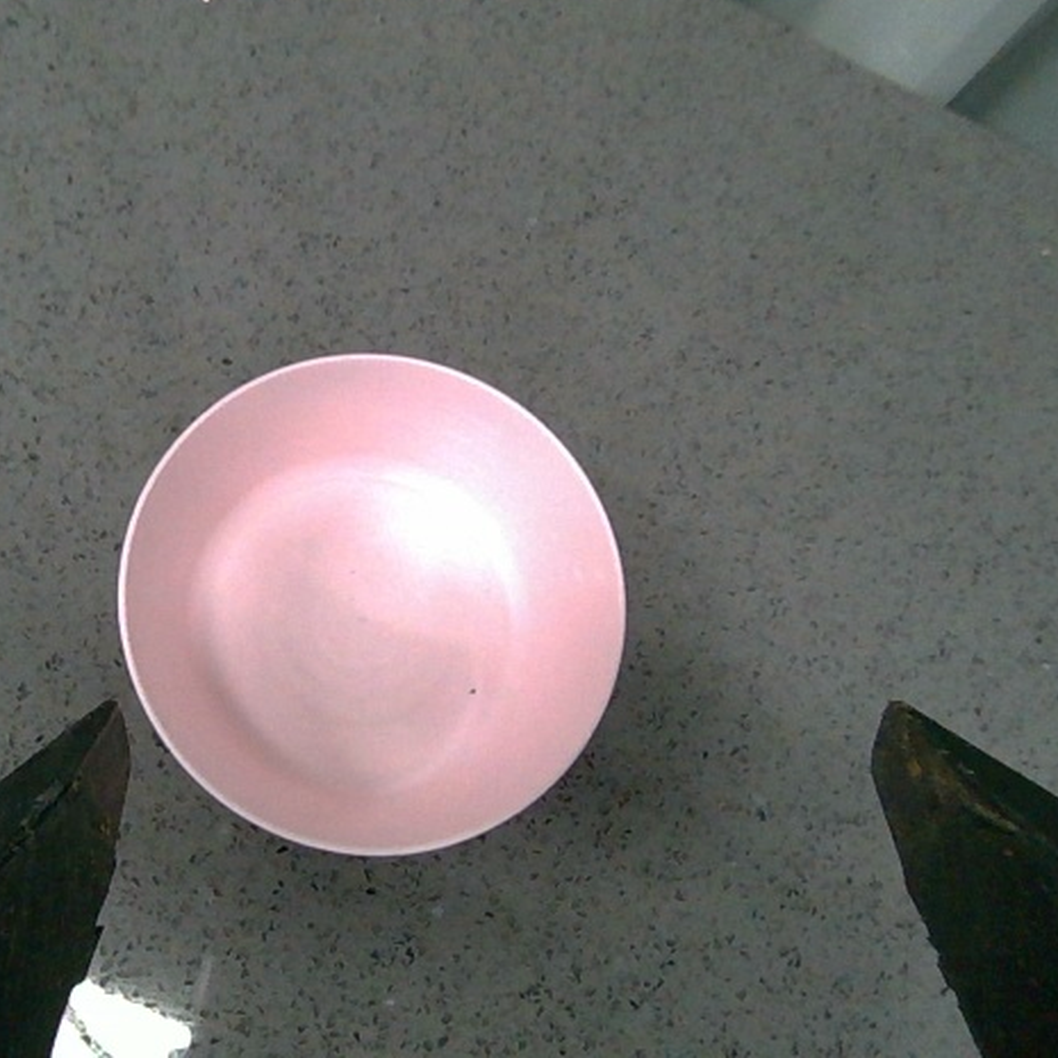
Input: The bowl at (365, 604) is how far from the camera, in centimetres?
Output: 25.7
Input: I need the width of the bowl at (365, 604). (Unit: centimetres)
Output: 12.0
